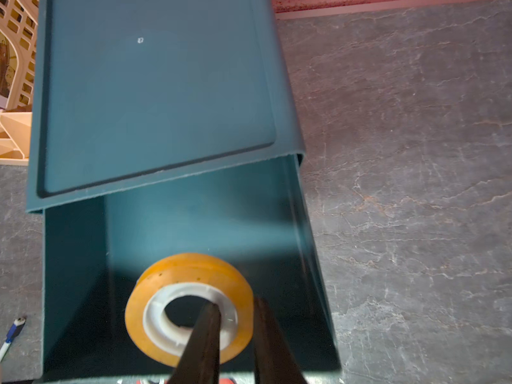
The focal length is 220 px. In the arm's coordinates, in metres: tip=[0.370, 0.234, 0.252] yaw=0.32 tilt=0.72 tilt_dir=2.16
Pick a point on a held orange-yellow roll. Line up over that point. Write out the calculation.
Held orange-yellow roll: at (194, 267)
Spot straight below the gripper: (236, 310)
Offset right in the picture ≈ -0.015 m
Offset up in the picture ≈ 0.018 m
Picture right, in the arm's axes = (cos(yaw), sin(yaw)) = (cos(0.32), sin(0.32)) = (0.949, 0.315)
Picture up, in the arm's axes = (-sin(yaw), cos(yaw)) = (-0.315, 0.949)
Move = offset right × picture right + offset up × picture up = -0.015 × (0.949, 0.315) + 0.018 × (-0.315, 0.949) = (-0.020, 0.012) m
New position = tip + move = (0.370, 0.234) + (-0.020, 0.012) = (0.350, 0.246) m
Length of the move = √((-0.020)² + 0.012²) = 0.023 m
Lined up before the move (within 0.02 m)? 0.023 ≥ 0.02, so no
